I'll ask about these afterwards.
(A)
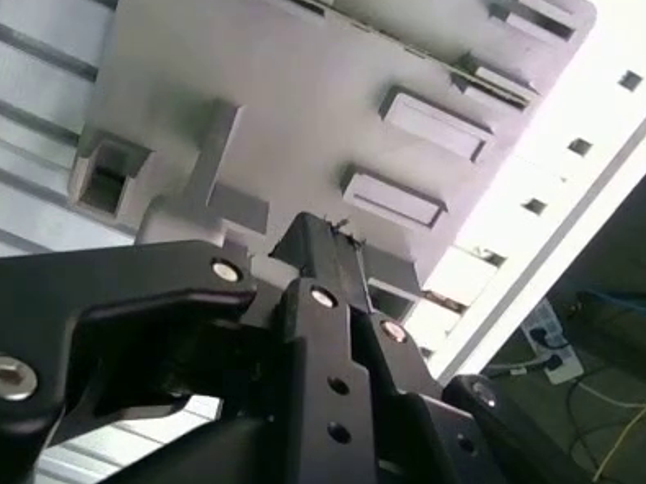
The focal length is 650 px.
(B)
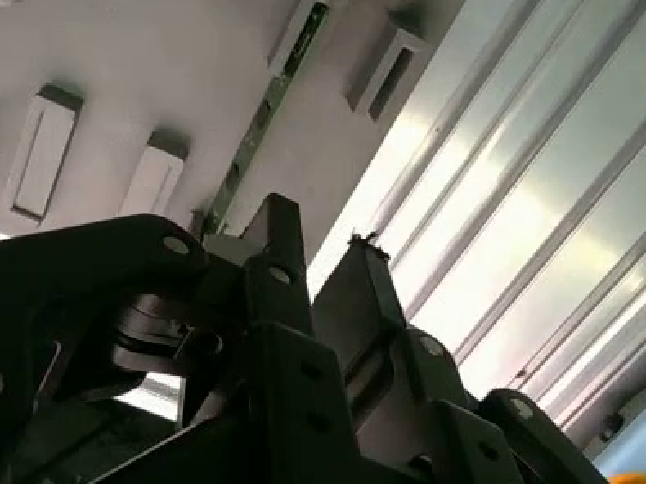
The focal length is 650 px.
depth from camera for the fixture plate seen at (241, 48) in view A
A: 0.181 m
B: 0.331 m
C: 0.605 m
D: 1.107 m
B
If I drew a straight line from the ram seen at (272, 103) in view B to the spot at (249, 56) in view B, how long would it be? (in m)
0.020 m.
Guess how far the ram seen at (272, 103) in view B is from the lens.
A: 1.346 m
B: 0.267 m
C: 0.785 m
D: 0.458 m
B
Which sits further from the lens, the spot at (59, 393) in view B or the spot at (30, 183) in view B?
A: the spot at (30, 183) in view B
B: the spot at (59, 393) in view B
A
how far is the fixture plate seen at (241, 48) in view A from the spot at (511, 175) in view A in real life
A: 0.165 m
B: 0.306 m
A
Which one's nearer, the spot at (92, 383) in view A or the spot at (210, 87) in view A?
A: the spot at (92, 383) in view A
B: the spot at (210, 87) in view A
A
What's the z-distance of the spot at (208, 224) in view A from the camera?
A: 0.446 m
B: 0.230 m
B
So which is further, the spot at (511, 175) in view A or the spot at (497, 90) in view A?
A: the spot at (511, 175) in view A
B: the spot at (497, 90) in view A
A
